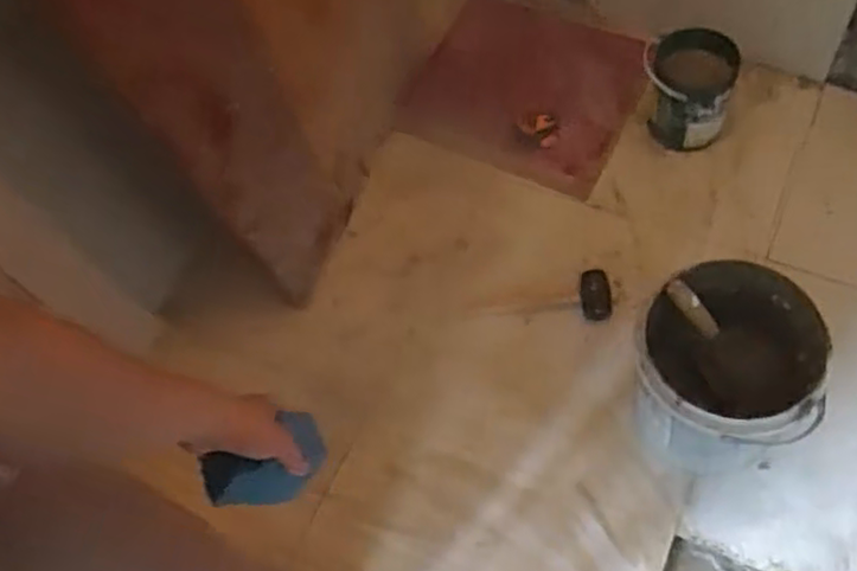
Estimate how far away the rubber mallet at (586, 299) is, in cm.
158.8
